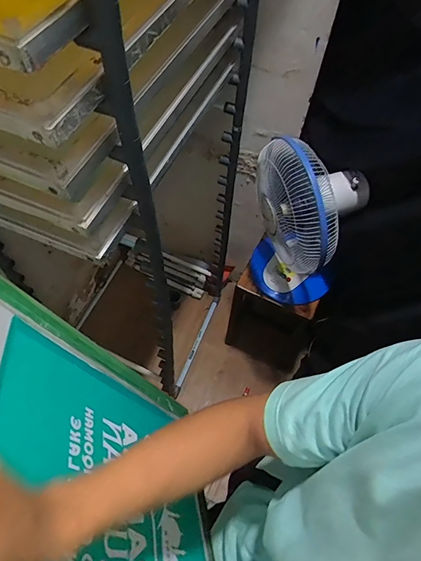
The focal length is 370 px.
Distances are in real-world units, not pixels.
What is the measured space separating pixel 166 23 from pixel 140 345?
134.0cm

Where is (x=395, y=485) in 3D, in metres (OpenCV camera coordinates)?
(0.135, 0.149, 0.267)

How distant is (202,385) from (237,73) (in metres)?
1.175

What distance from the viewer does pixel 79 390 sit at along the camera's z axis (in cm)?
47.7

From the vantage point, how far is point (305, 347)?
1.738m

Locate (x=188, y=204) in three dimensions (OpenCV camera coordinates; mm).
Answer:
(-86, -303, 1465)

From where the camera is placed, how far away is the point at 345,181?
2.944ft

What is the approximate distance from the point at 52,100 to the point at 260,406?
404 millimetres

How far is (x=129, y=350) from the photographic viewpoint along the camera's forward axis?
64.85 inches

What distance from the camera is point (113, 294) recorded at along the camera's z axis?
1655mm

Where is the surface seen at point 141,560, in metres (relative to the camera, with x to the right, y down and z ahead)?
(-0.080, 0.328, 0.431)

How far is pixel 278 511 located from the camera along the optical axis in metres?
0.405

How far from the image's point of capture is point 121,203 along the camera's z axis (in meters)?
0.609

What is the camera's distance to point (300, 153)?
31.69 inches

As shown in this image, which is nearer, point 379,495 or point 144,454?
point 379,495

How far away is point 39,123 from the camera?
39.0cm

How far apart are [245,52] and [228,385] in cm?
122.8

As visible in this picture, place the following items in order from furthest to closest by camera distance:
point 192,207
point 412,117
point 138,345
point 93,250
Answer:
point 138,345
point 192,207
point 412,117
point 93,250

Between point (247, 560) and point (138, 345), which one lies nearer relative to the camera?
point (247, 560)

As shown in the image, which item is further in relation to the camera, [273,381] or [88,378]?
[273,381]

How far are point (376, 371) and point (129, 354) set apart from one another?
1.449 meters

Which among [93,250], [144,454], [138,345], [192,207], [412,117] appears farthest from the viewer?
[138,345]

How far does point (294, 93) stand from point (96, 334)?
121.0 centimetres
